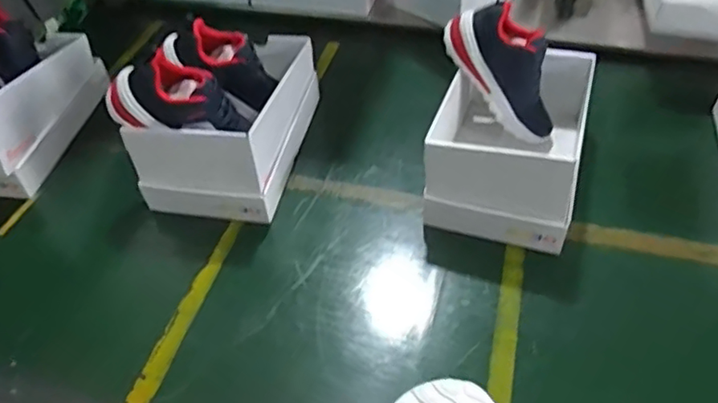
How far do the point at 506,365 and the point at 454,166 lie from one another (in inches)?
11.70

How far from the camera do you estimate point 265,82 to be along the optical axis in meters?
0.802

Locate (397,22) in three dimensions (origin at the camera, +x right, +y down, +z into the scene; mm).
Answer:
(74, -340, 1113)

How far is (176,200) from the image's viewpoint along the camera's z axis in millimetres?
762

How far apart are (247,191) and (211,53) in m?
0.206

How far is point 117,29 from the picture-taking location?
1151 mm

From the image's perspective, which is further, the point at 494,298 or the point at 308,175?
the point at 308,175

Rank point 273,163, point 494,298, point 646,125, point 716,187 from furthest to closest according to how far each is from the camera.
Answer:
point 646,125 > point 716,187 > point 273,163 > point 494,298

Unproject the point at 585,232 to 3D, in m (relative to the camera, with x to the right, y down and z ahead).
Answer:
(0.277, 0.038, 0.720)

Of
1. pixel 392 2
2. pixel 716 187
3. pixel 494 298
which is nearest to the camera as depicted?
pixel 494 298

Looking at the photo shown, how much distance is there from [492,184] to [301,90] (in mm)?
302

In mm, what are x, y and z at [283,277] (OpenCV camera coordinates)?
(-89, 90, 698)

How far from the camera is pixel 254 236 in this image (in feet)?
2.440

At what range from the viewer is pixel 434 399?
1.220ft

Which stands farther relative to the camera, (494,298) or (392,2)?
(392,2)

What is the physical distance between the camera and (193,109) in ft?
2.269

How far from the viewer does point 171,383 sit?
61.1 cm

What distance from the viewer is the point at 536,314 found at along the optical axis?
0.650 m

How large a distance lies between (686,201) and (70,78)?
0.948 m

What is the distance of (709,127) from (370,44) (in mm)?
565

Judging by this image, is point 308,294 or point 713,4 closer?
point 308,294

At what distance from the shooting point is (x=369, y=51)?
3.442 feet

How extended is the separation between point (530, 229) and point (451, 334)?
0.538ft
